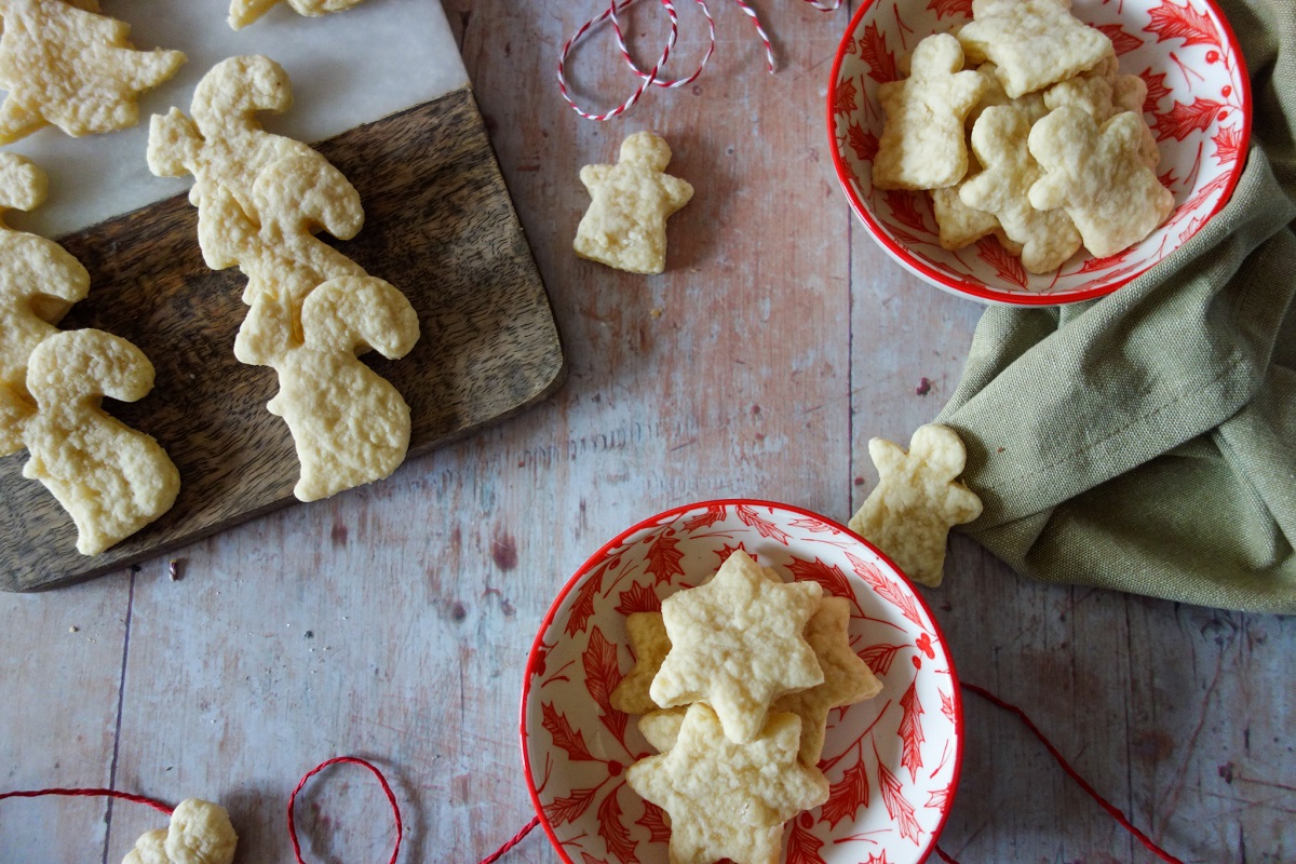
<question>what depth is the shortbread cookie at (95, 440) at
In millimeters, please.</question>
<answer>377</answer>
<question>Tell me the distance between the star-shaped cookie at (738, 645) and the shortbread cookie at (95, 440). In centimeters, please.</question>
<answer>20.7</answer>
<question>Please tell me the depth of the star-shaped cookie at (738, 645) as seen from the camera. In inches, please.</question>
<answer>13.6</answer>
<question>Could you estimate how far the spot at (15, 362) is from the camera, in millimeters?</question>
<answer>378</answer>
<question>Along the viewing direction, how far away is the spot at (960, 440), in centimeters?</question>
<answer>38.3</answer>
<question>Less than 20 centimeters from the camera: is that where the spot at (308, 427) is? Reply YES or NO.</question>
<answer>NO</answer>
